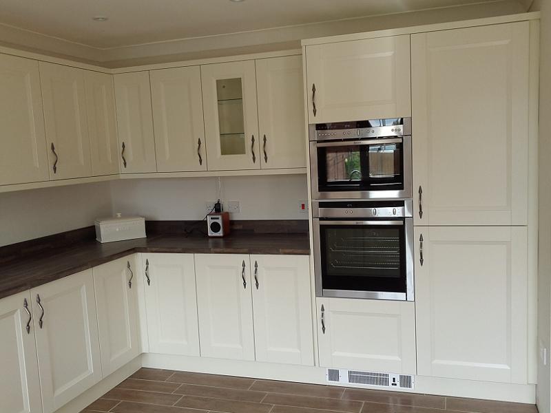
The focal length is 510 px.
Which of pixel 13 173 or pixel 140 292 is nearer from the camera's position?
pixel 13 173

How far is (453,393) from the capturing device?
3.11 meters

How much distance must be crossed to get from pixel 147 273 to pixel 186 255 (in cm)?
34

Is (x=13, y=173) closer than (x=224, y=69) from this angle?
Yes

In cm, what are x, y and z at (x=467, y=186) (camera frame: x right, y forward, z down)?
(110, 290, -11)

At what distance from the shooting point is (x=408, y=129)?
9.67ft

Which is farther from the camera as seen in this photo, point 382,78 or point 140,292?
point 140,292

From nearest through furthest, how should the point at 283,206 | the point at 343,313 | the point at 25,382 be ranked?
the point at 25,382 → the point at 343,313 → the point at 283,206

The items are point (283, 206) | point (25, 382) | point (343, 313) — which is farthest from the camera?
point (283, 206)

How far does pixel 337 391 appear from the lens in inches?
128

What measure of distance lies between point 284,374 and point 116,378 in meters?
1.16

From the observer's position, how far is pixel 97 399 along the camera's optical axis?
330 centimetres

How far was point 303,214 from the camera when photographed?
3.83 m

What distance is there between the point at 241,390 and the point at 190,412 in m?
0.39

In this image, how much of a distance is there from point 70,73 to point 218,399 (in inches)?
93.4

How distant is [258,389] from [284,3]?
246cm

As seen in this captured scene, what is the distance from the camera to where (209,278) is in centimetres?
348

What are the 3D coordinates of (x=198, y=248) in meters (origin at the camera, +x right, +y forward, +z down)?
(-0.53, 3.48, 0.29)

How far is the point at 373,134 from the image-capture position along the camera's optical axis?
9.86ft

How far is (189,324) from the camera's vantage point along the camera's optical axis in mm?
3572

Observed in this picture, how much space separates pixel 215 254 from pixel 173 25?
5.21 feet

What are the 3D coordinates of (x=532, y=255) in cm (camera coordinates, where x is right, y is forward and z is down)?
(144, 284, 27)

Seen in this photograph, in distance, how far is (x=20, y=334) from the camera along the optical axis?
268 centimetres
